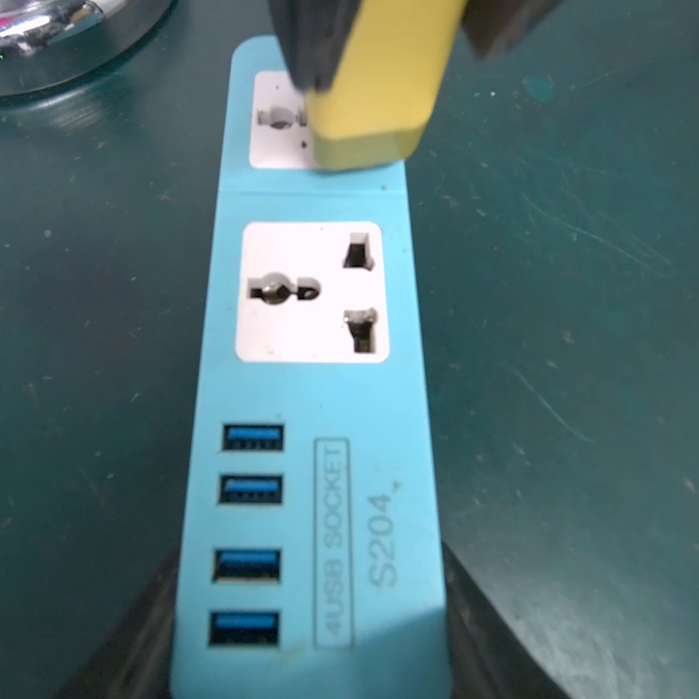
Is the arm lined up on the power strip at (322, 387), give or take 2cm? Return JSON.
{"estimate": false}
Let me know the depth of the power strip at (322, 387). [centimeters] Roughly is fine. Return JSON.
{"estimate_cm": 8}
